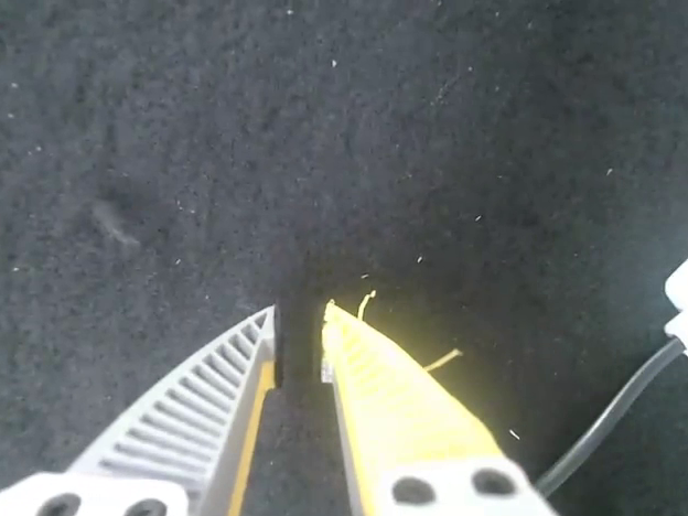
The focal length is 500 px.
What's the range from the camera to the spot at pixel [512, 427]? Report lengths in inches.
5.7 inches.
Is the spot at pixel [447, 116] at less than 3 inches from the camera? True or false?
False.
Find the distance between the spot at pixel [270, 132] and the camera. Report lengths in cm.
13.6 centimeters.
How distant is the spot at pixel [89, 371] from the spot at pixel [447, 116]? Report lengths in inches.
4.7 inches.
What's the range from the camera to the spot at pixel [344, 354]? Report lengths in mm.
109 millimeters.
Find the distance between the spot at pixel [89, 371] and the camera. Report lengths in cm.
13.4 centimeters.
